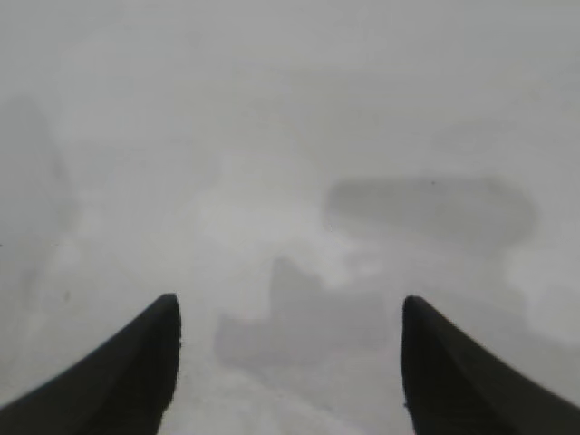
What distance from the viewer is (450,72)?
22.8cm

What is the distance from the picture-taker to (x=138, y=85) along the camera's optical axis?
0.915 feet

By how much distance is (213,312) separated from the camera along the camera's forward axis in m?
0.248

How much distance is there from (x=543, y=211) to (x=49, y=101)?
28.8 centimetres

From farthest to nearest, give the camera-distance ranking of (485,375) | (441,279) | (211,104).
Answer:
(211,104), (441,279), (485,375)

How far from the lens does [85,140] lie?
0.285 m

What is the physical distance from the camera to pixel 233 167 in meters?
0.255

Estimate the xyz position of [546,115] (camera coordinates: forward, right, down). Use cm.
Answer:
(21.4, 11.6, -4.2)

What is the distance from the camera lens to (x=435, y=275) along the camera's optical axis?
219mm

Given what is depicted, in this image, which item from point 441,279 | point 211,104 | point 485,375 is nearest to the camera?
point 485,375

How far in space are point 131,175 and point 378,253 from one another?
149 millimetres

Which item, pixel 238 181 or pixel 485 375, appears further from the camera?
pixel 238 181

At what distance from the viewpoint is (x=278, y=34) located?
25.7cm

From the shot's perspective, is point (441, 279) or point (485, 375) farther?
point (441, 279)

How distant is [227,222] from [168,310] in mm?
144

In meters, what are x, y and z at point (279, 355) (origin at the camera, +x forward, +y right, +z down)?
(0.235, -0.007, 0.075)

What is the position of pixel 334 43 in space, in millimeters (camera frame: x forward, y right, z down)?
(247, 22, -87)

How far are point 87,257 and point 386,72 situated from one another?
19.8 cm

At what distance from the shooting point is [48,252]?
283 mm

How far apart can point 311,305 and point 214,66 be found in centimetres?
14.4

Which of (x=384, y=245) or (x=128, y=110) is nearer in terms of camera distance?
(x=384, y=245)

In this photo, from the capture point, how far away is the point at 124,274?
0.873 ft

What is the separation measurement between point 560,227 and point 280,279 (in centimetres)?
13.2
